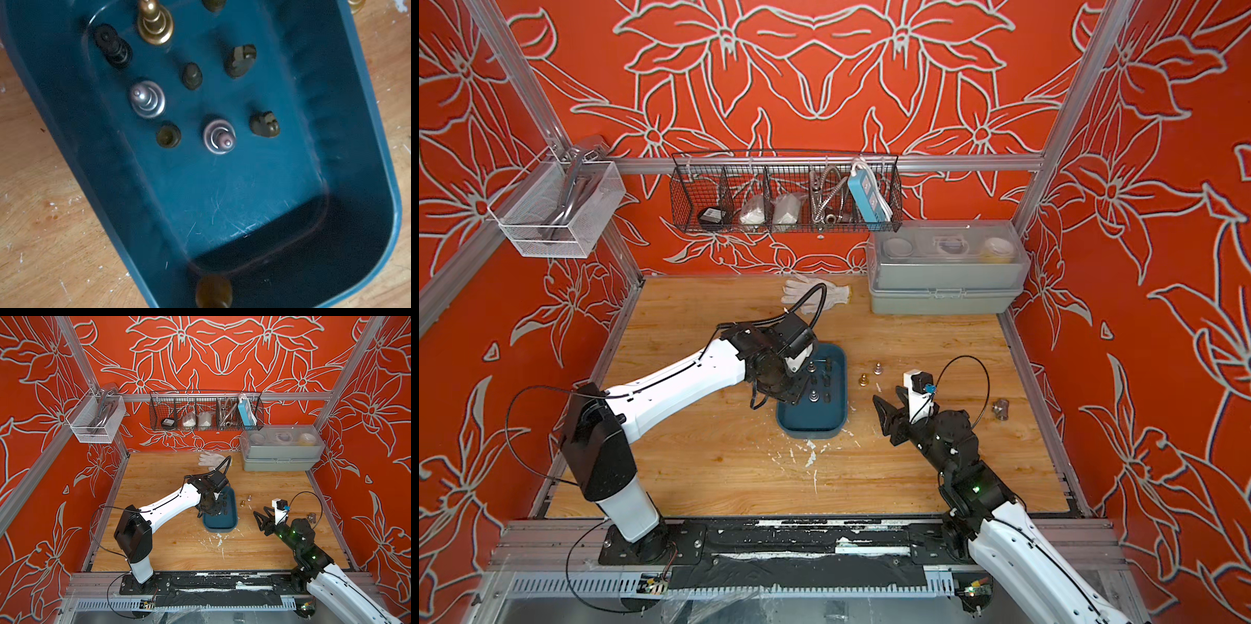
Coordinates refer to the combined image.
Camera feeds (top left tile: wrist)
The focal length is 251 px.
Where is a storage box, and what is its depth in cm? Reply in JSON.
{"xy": [237, 197], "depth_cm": 21.0}
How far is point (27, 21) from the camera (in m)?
0.127
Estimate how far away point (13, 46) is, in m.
0.119
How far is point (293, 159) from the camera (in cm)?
20.7
